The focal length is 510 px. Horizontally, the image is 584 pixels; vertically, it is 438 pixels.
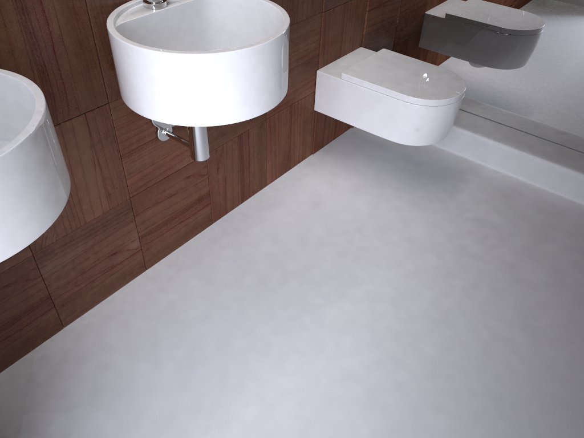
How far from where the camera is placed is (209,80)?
1.05 m

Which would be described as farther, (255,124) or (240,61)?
(255,124)

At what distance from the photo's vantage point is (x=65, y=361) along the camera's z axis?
4.79 feet

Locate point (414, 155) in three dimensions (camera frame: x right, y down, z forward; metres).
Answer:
(0.57, -0.29, 2.33)

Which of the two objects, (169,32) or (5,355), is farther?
(5,355)

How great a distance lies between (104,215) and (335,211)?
90cm

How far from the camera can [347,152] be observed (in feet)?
7.65

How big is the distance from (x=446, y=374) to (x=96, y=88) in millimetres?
1238

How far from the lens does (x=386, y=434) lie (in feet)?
4.35

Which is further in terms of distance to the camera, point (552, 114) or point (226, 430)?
point (552, 114)

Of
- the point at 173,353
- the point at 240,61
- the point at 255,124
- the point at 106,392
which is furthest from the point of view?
the point at 255,124

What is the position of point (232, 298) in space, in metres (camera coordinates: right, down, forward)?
(-0.20, 0.26, 1.66)

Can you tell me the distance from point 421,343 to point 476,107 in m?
1.29

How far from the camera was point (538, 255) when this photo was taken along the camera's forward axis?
73.1 inches

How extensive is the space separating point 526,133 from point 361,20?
35.1 inches

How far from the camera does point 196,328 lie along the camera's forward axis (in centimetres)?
156

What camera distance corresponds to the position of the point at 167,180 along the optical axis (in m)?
1.62

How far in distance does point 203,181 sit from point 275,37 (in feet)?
2.56

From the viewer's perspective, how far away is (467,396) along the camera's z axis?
142cm

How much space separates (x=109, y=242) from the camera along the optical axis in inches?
60.5

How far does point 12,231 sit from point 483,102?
2087 mm

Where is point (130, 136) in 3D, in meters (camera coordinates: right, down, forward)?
(-0.45, -0.23, 1.43)

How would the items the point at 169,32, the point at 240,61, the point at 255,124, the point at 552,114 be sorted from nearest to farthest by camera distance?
the point at 240,61 → the point at 169,32 → the point at 255,124 → the point at 552,114
